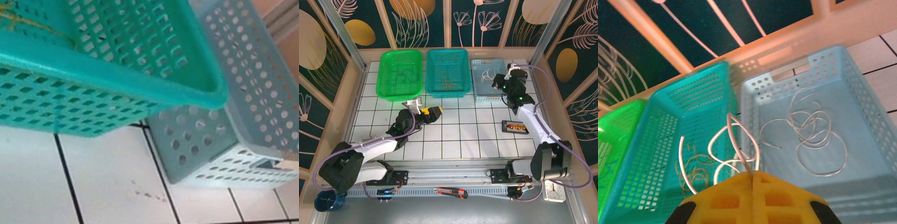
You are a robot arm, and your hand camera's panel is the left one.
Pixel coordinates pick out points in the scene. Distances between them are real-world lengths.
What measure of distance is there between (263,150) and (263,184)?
0.453ft

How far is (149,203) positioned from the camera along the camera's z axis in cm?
36.7

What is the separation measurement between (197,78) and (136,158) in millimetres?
96

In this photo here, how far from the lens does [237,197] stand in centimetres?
46.5

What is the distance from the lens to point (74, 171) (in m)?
0.330

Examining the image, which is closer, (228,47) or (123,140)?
(123,140)

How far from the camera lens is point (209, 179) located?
409mm

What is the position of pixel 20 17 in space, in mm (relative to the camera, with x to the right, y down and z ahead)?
(-99, -72, 378)

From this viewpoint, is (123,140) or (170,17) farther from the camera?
(123,140)

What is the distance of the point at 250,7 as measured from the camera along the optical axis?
0.601 metres

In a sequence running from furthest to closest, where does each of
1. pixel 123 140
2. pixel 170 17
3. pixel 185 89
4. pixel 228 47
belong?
pixel 228 47 → pixel 123 140 → pixel 170 17 → pixel 185 89

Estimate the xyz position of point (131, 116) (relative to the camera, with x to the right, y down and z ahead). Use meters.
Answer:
(-0.012, 0.003, 0.323)

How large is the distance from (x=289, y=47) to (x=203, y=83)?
57.9 cm

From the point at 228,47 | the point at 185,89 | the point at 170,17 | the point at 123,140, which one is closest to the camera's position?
the point at 185,89

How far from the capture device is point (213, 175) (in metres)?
0.406

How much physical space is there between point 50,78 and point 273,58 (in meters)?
0.382

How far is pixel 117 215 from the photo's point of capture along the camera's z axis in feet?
1.093

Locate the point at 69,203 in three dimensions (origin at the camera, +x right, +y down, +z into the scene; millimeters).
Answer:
(-53, 61, 310)

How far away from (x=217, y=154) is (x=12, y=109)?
0.163 meters

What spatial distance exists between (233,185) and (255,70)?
183 millimetres

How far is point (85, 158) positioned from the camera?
1.137 ft

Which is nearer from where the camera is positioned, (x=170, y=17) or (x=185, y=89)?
(x=185, y=89)

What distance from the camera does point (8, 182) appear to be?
288 mm
